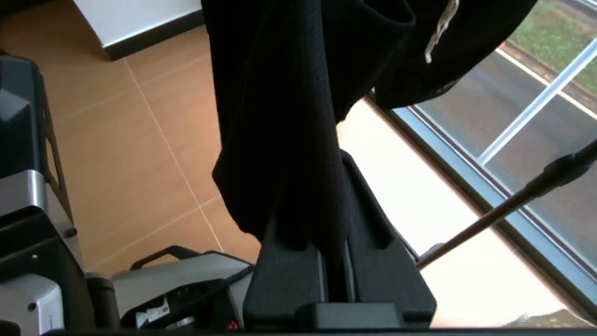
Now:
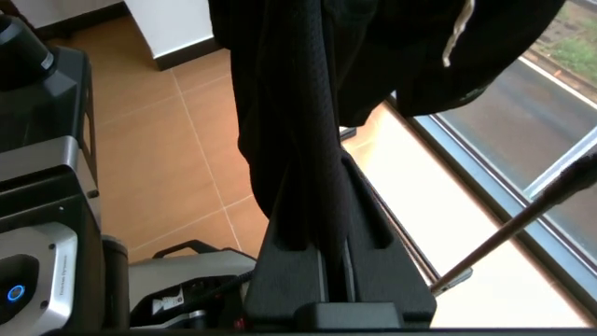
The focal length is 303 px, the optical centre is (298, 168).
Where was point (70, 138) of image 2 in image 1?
[33, 172]
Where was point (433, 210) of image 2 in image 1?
[407, 192]
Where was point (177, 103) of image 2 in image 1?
[136, 96]
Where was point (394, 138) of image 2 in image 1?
[365, 123]
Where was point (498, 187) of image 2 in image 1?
[466, 165]
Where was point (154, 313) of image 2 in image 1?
[139, 326]
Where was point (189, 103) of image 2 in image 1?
[149, 96]
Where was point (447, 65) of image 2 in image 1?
[428, 62]
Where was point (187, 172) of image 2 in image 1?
[155, 171]
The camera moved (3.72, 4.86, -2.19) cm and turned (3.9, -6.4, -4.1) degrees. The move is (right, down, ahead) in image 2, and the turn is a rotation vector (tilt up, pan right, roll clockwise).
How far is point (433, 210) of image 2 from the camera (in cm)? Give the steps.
Same point in image 1: (407, 192)
Lens distortion: small
Without the rotation = (407, 192) rotated by (-3.9, 6.4, 4.1) degrees = (445, 224)
Shift in y = 224 − 210 = 14 px
Pixels from centre = 224 − 168 = 56 px
Depth = (focal length × move down − pixels from centre × move ahead) / shift = (303 × 4.86 − 56 × (-2.19)) / 14 = (1472.58 − (-122.64)) / 14 = 1595.22 / 14 = 113.9 cm
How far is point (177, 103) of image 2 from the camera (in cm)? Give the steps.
Same point in image 1: (136, 96)
Lens distortion: small
Without the rotation = (136, 96) rotated by (-3.9, 6.4, 4.1) degrees = (184, 111)
Shift in y = 111 − 103 = 8 px, too small to triangulate
Estimated depth ≈ 164.3 cm
